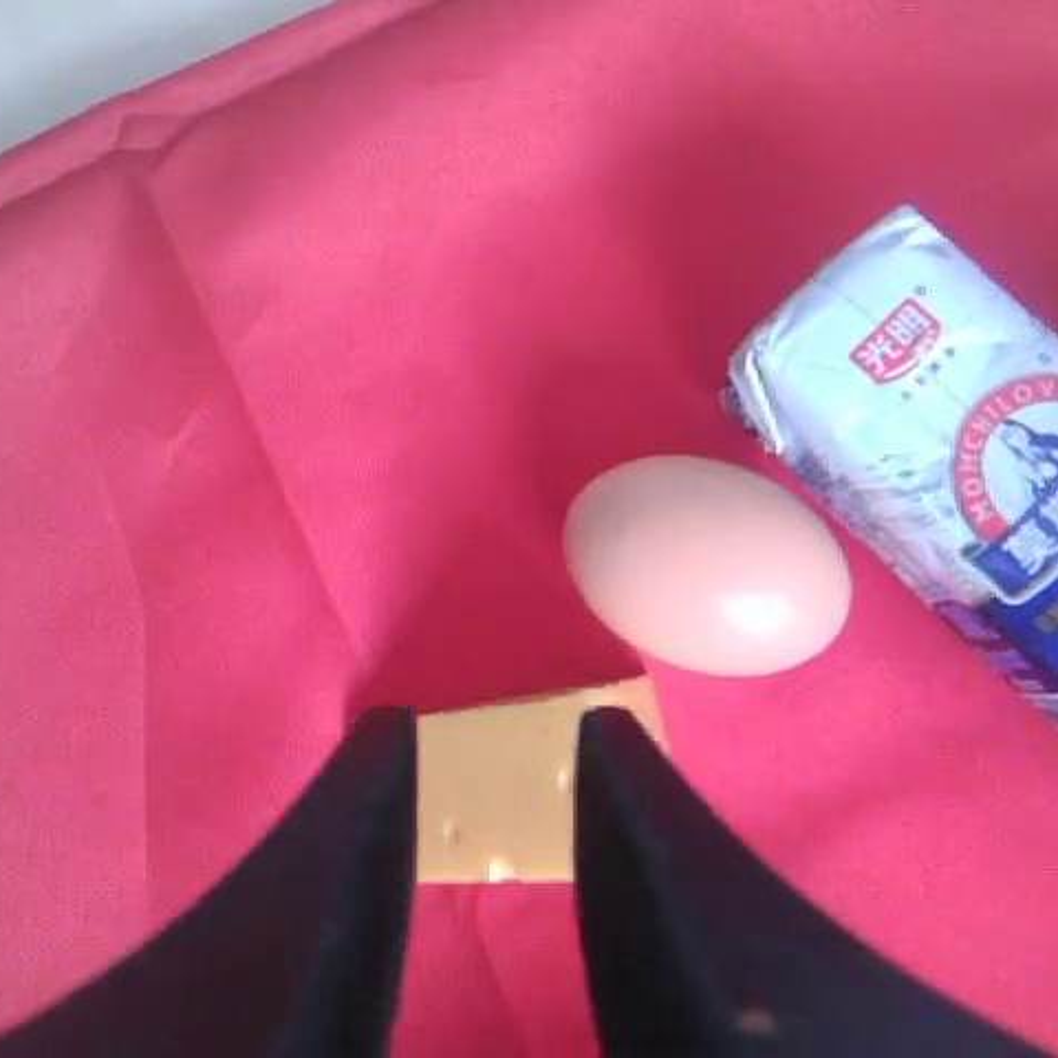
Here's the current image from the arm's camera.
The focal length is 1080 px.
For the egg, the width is 2.3 inches.
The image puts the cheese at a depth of 8.3 inches.
